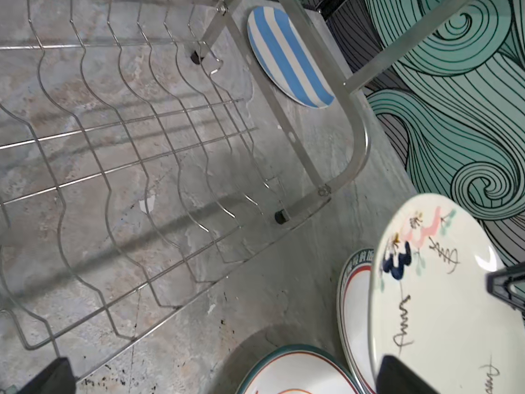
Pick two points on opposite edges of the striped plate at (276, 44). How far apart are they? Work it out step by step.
Actual span ≈ 19.3 cm
Edges: (255, 8), (314, 107)
Span in the image = √((314 − 255)² + (107 − 8)²) = 115 px
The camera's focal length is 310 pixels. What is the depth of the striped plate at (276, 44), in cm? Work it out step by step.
Distance from the camera = focal length × actual span / span in the image = 310 × 19.3 / 115 = 52.0 cm
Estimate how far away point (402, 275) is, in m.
0.227
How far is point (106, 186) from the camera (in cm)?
29.1
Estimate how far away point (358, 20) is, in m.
0.728
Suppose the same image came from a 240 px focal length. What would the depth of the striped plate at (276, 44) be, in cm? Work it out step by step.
Distance from the camera = focal length × actual span / span in the image = 240 × 19.3 / 115 = 40.3 cm
